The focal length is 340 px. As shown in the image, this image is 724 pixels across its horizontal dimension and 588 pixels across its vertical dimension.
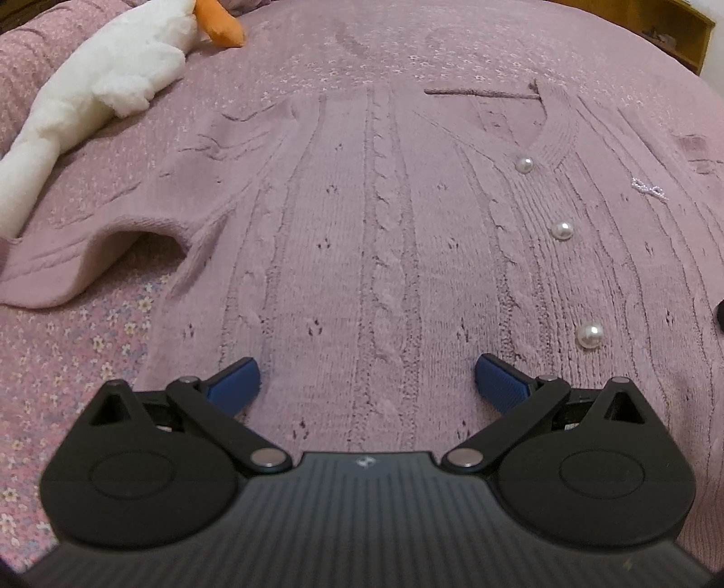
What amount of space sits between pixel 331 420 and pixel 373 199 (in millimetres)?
138

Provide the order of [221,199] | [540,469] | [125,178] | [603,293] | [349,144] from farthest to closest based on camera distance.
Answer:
[125,178] → [349,144] → [221,199] → [603,293] → [540,469]

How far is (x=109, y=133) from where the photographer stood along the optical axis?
390 mm

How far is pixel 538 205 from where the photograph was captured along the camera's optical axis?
0.20m

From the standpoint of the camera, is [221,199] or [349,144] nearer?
[221,199]

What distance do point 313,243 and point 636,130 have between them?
36.3cm

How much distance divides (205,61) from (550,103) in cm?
62.2

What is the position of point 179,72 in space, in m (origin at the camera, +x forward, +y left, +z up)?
(0.453, 0.337, 0.375)

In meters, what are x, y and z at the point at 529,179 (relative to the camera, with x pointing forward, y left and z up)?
(0.217, -0.118, 0.073)

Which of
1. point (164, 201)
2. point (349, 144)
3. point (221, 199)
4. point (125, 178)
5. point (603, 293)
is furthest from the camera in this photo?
point (125, 178)

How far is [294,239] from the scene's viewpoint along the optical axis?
19.7 centimetres

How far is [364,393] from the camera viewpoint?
0.15 m

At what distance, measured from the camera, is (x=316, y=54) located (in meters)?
0.43

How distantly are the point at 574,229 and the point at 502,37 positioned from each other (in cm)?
51.3

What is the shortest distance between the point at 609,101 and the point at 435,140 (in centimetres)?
29.8

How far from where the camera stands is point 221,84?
0.41 m

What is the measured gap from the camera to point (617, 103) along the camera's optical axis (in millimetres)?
308

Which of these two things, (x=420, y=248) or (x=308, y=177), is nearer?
(x=420, y=248)

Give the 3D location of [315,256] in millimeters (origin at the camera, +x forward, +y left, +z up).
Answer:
(188, 29, 13)

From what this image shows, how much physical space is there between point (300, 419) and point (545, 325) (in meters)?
0.13

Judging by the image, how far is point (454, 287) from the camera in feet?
0.57

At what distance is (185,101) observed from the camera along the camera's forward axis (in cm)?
39.2

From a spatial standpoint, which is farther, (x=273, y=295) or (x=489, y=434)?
(x=273, y=295)
